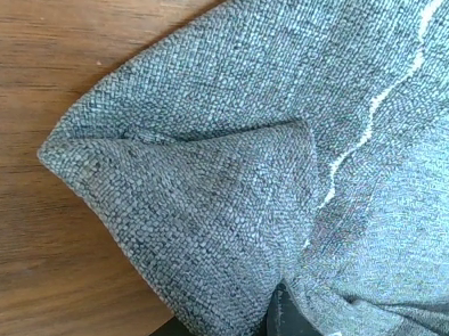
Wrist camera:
* **the cloth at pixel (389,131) L/R of the jaws:** right
* **the cloth offset from the jaw tips along pointing direction (meters):** 0.032
